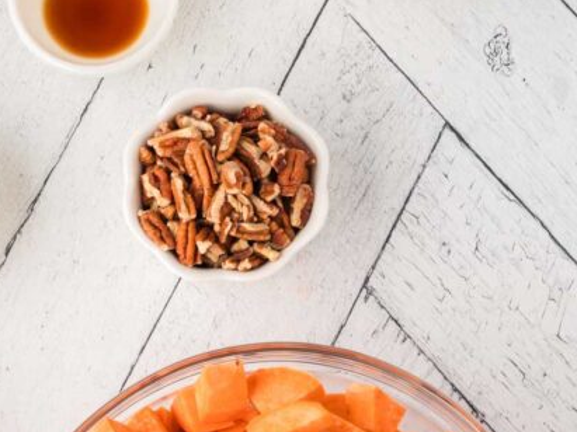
Quick check: the white bowl of pecans at pixel (226, 184) wider than 20 cm? Return JSON.

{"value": false}

The large glass bowl at pixel (414, 421) to the white bowl of pecans at pixel (226, 184), how far? [centimetres] A rough figure will do. Return JSON.

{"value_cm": 13}

